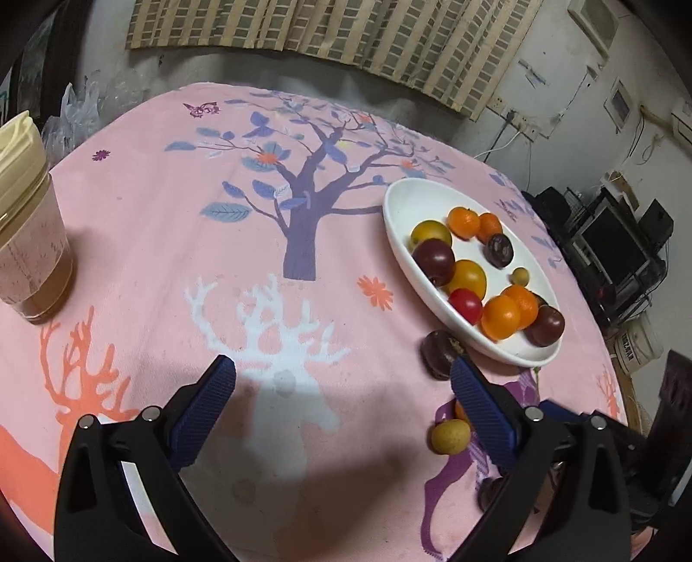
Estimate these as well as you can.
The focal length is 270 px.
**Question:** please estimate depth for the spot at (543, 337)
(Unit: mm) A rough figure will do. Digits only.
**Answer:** 208

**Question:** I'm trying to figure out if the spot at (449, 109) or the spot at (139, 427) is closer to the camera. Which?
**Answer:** spot at (139, 427)

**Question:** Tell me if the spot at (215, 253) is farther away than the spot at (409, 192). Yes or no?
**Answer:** no

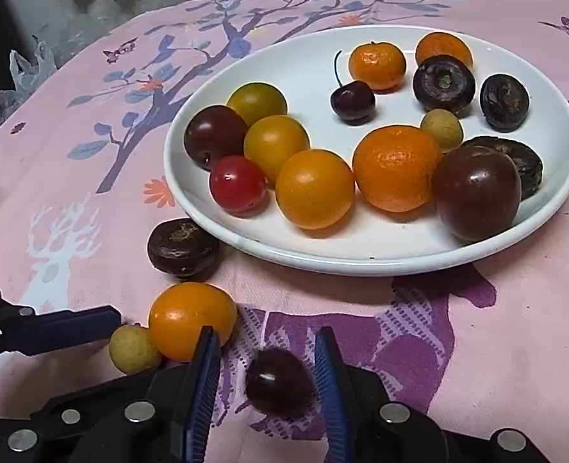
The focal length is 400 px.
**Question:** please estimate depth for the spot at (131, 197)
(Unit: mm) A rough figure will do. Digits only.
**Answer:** 262

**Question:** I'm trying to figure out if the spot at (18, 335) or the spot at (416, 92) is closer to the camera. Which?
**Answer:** spot at (18, 335)

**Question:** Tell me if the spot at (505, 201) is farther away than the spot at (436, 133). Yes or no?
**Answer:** no

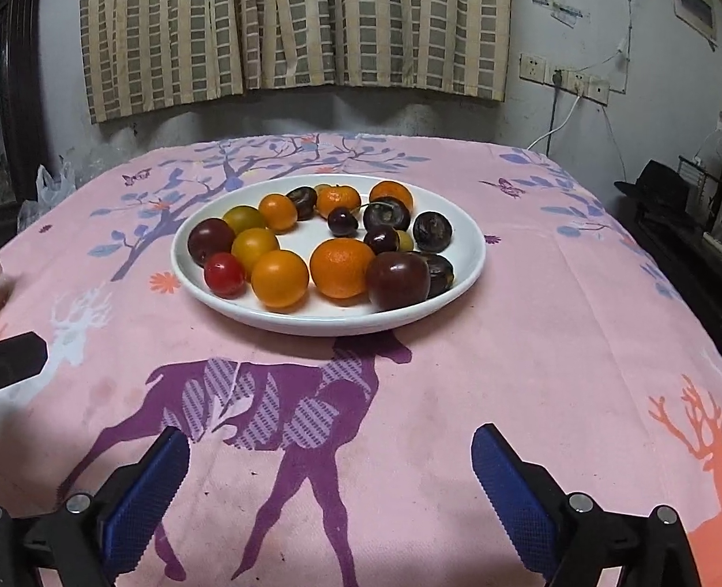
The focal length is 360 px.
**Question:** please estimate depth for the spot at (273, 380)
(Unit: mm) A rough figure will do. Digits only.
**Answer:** 194

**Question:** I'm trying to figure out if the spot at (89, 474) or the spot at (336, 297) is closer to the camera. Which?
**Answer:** spot at (89, 474)

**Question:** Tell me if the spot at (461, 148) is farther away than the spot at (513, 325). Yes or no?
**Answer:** yes

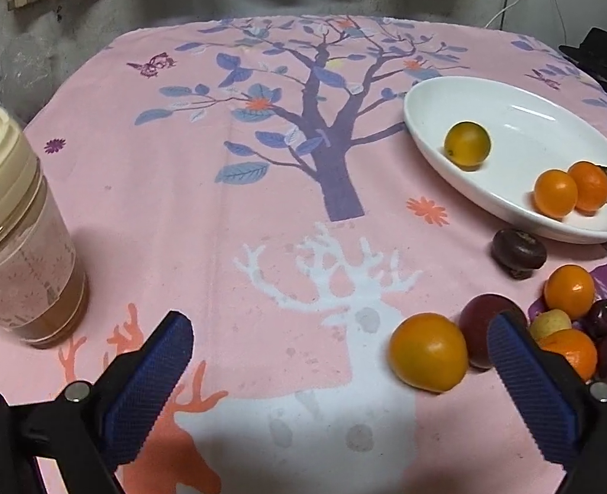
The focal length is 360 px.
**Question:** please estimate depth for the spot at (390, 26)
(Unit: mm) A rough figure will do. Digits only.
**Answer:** 542

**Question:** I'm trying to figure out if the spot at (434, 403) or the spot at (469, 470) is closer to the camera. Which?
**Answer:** spot at (469, 470)

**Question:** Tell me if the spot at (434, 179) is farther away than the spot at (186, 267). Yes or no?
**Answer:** yes

